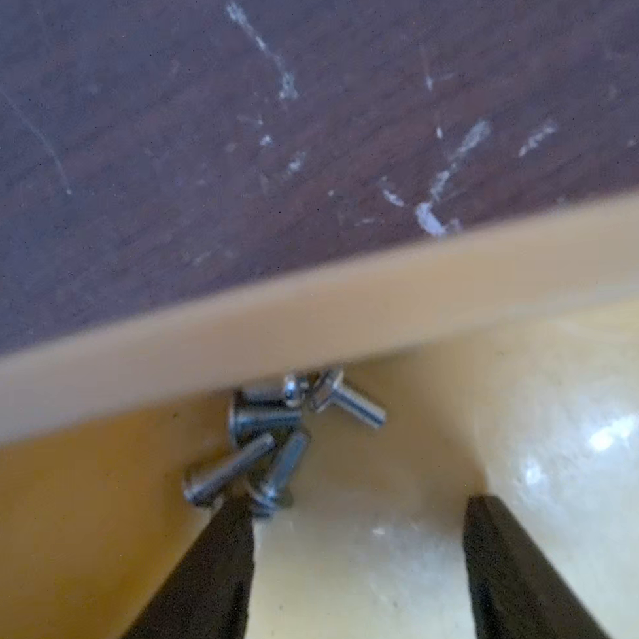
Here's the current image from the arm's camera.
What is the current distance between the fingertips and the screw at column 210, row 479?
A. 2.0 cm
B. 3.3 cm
B. 3.3 cm
